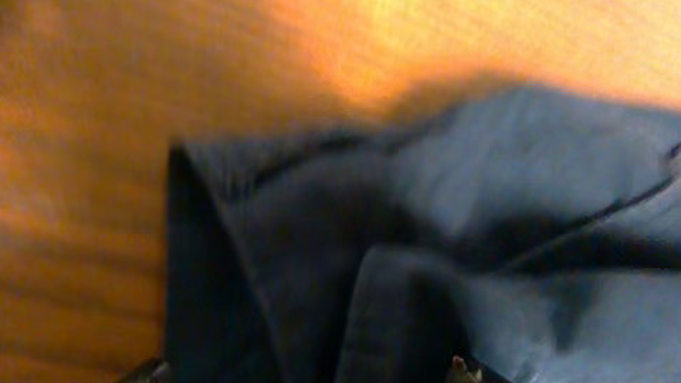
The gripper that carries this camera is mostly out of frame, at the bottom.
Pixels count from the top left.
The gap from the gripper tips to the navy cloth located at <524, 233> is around 4.0 inches.
